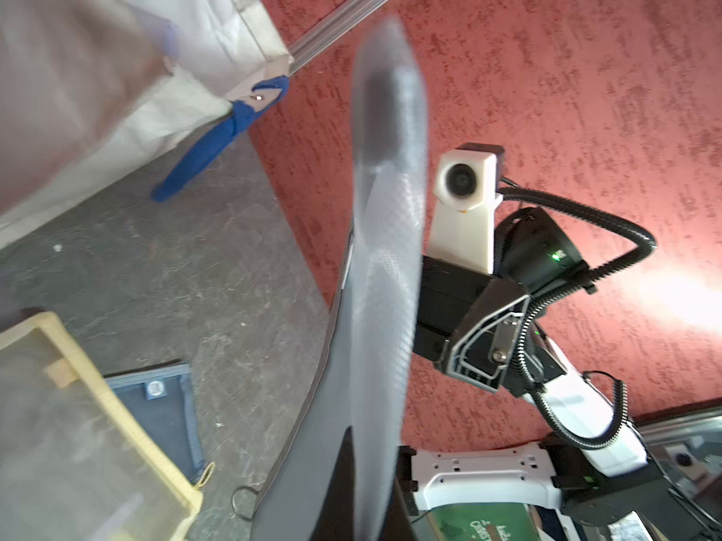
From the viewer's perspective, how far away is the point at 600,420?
0.331 meters

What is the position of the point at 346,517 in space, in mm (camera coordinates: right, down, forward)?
(-3, 47, 62)

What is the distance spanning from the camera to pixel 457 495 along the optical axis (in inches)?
16.89

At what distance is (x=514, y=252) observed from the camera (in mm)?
264

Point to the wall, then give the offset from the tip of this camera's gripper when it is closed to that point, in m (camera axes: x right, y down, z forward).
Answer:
(706, 314), offset (0.681, 0.030, 0.498)

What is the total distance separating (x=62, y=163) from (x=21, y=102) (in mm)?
35

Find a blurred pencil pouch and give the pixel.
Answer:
(381, 281)

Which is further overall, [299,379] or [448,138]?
[448,138]

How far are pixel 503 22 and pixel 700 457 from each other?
0.909 m

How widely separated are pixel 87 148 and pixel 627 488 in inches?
23.55

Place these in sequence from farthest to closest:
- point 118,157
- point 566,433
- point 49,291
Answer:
1. point 566,433
2. point 49,291
3. point 118,157

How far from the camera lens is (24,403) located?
0.792ft

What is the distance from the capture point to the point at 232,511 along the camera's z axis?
0.357 meters

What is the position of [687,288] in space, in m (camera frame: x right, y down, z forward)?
(0.643, 0.033, 0.593)

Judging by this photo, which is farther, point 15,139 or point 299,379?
point 299,379

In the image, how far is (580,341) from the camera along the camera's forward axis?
663mm

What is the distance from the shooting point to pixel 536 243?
0.256 metres

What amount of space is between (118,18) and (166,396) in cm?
32.0

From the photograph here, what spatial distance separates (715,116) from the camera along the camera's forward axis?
53.0cm
